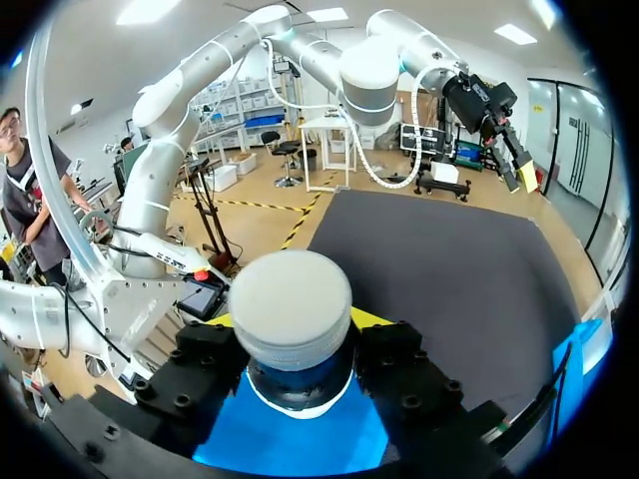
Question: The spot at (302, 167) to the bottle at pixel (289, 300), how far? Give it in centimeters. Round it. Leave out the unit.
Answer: 274

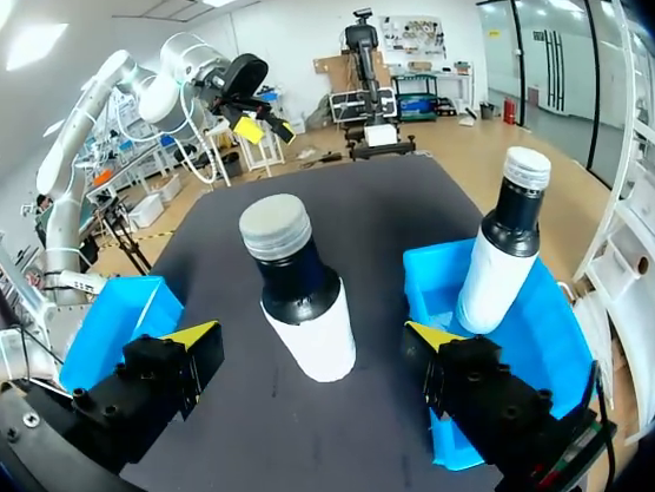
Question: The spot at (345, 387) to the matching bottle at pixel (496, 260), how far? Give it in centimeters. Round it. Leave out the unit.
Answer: 19

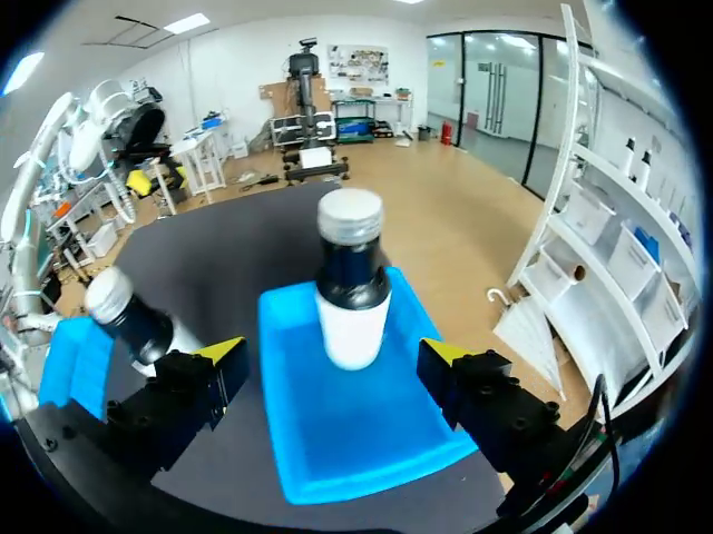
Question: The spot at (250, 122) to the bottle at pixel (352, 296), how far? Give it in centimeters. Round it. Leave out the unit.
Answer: 418

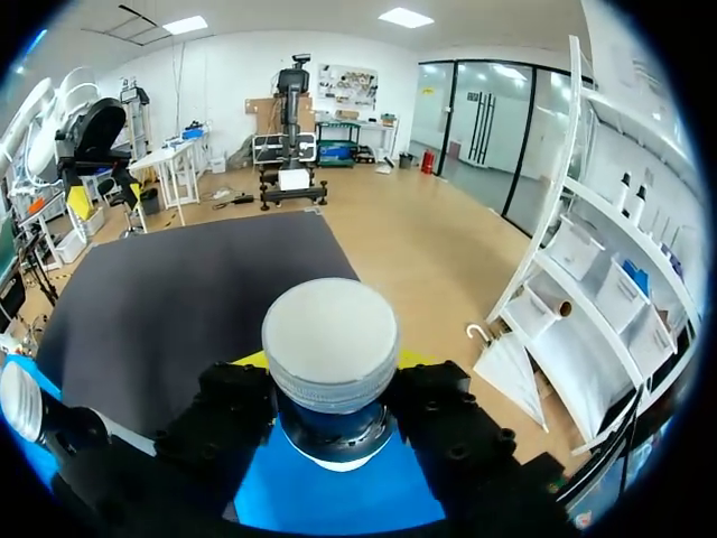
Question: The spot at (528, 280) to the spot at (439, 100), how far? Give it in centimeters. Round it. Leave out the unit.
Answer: 384

